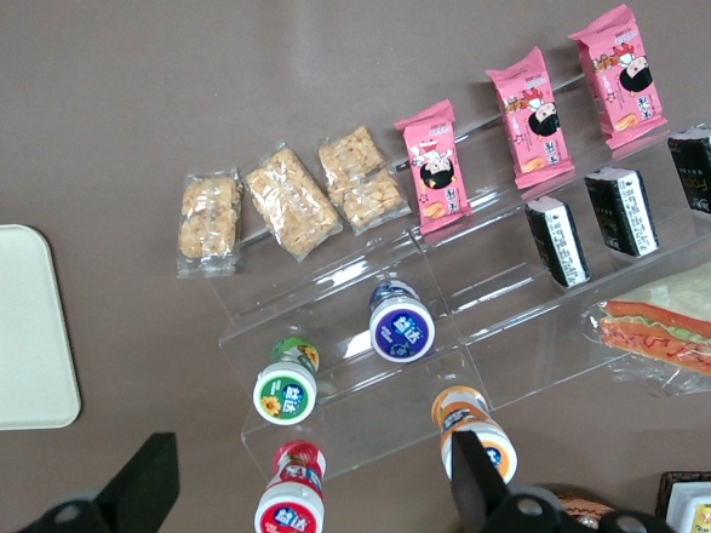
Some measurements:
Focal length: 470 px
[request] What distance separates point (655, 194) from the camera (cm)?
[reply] 52.3 centimetres
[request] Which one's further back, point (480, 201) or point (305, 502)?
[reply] point (480, 201)
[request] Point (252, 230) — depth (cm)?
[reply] 54.8 centimetres
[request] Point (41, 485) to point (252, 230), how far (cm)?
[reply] 46.9 centimetres
